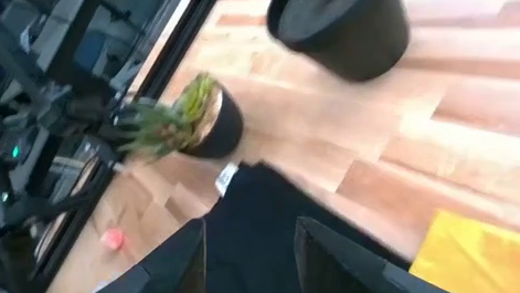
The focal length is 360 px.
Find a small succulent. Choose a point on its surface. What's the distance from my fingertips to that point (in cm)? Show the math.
Where the fingertips would meet: pixel (255, 231), depth ≈ 10.9 cm
Small succulent: pixel (166, 124), depth ≈ 43.3 cm
Forward = object depth - fingertip depth = 43.3 - 10.9 = 32.4 cm
Right of the fingertips ≈ -7.7 cm
Down from the fingertips ≈ -7.4 cm
Total distance = √(forward² + right² + down²) = √(32.4² + (-7.7)² + (-7.4)²) = 34.1 cm
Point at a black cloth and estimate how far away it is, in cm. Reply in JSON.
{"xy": [254, 292], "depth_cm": 34.1}
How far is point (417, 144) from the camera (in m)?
0.30
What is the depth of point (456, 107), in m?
0.29
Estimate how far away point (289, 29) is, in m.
0.35
